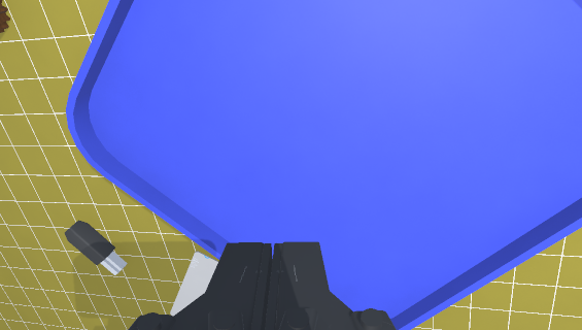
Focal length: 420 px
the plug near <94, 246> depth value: 0.33 m.
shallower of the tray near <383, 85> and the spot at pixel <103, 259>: The tray near <383, 85>.
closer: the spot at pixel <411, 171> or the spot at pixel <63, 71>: The spot at pixel <411, 171>.
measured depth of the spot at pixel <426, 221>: 0.25 m.
